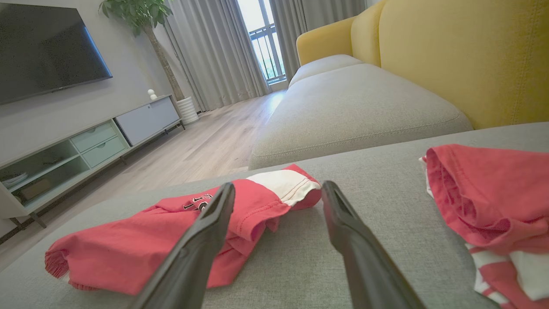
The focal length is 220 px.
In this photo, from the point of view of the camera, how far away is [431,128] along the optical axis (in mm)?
471

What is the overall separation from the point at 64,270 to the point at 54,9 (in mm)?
3009

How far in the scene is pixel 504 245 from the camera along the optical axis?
123 mm

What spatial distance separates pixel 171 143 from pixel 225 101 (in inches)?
65.63

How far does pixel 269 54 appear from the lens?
3.681m

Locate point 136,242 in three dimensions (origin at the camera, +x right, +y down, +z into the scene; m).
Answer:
(-0.144, 0.091, 0.214)

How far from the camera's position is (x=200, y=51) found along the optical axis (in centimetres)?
366.4

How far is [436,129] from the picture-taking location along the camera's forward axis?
46.8 centimetres

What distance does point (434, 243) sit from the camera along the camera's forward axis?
172mm

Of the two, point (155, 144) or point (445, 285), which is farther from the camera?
point (155, 144)

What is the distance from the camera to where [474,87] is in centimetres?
48.4

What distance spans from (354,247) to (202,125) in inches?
122.86

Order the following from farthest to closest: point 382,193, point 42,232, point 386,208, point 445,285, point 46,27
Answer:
point 46,27 → point 42,232 → point 382,193 → point 386,208 → point 445,285

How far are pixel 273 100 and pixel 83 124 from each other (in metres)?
2.194

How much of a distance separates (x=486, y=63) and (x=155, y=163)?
2.246 metres

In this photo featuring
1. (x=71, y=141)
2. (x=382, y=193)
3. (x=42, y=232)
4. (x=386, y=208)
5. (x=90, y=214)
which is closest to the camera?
(x=386, y=208)

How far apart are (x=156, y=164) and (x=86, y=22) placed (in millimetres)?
1890

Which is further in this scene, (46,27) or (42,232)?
(46,27)

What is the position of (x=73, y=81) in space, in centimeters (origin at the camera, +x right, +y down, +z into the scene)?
(-197.6, -72.2, 209.3)

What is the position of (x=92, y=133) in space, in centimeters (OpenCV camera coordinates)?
(-162.8, -18.7, 190.1)

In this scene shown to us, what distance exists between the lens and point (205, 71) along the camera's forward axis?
12.424 feet

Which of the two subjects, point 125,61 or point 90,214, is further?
point 125,61

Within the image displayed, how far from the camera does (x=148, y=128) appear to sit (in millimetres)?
2488
